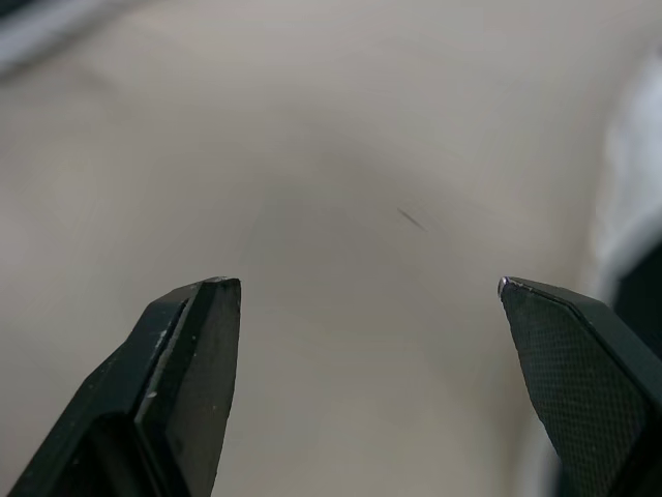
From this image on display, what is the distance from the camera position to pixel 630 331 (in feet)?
0.22

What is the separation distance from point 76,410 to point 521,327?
8.8cm

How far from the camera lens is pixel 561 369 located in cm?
7.5

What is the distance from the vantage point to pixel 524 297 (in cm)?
8.9

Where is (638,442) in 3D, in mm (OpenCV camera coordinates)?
(43, 27, 56)

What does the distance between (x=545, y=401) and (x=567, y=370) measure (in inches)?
0.46

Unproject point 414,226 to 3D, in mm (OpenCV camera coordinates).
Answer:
(32, -9, 162)

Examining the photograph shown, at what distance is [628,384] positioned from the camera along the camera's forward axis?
5.8 centimetres

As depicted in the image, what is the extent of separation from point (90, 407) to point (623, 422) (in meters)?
0.08

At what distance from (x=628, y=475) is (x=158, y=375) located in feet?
0.23

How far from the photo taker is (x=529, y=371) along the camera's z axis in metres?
0.09

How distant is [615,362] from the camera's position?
2.40 inches

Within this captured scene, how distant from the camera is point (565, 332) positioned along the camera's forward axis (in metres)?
0.07

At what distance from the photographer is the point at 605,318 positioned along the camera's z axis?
69 millimetres

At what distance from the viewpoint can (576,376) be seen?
0.231 ft

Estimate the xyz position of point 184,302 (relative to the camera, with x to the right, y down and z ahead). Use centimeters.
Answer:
(-2.7, 1.0, 7.3)
